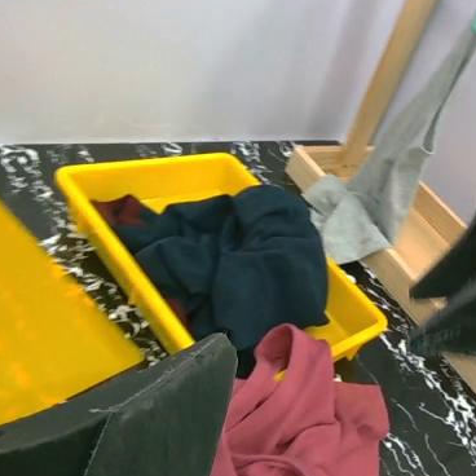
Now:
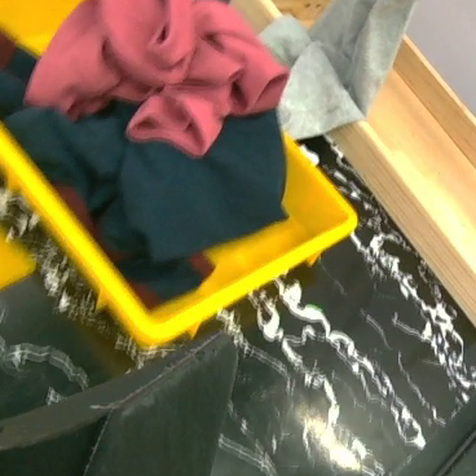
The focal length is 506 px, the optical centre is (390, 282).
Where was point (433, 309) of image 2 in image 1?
[456, 400]
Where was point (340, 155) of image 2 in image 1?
[373, 276]
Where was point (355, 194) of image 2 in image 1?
[385, 306]
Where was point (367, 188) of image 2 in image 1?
[396, 301]
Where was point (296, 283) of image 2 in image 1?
[338, 376]
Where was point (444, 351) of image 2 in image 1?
[466, 434]
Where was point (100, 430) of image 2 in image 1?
on the gripper
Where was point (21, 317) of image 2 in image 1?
hidden
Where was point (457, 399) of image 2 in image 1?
out of view
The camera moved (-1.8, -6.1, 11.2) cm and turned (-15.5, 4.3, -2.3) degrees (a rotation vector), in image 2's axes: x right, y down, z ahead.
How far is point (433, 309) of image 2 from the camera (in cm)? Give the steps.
Match in image 1: (456, 400)
Lens distortion: small
With the camera's turn undone = (456, 400) rotated by (15.5, -4.3, 2.3) degrees = (414, 262)
Parallax in y = 262 - 309 = -47 px
Pixels from centre = 262 - 282 = -20 px
Depth = (focal length * move down - pixels from centre * move ahead) / parallax = (506 * (-6.1) - (-20) * 11.2) / (-47) = (-3086.6 - (-224)) / (-47) = -2862.6 / (-47) = 60.9 cm
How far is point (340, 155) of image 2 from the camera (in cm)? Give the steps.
Match in image 1: (373, 276)
Lens distortion: small
With the camera's turn undone = (373, 276) rotated by (15.5, -4.3, 2.3) degrees = (336, 133)
Parallax in y = 133 - 155 = -22 px
Pixels from centre = 133 - 282 = -149 px
Depth = (focal length * move down - pixels from centre * move ahead) / parallax = (506 * (-6.1) - (-149) * 11.2) / (-22) = (-3086.6 - (-1668.8)) / (-22) = -1417.8 / (-22) = 64.4 cm
